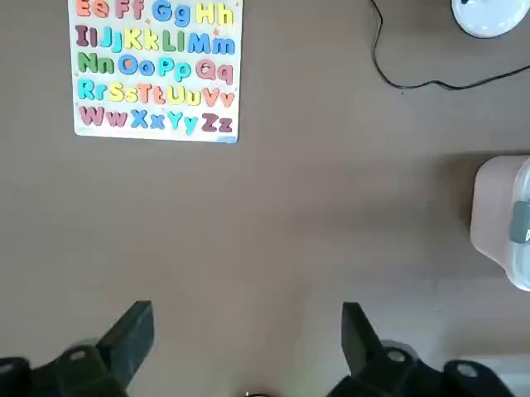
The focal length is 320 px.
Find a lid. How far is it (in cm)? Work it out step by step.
Pixel: (517, 269)
Endpoints: (517, 172), (517, 286)
Size in the image = 286 - 172 = 114 px
Actual size ~ 18.6 cm
Depth = focal length * actual size / size in the image = 320 * 18.6 / 114 = 52.2 cm
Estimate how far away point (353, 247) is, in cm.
64.9
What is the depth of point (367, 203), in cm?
63.2
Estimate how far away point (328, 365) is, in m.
0.701
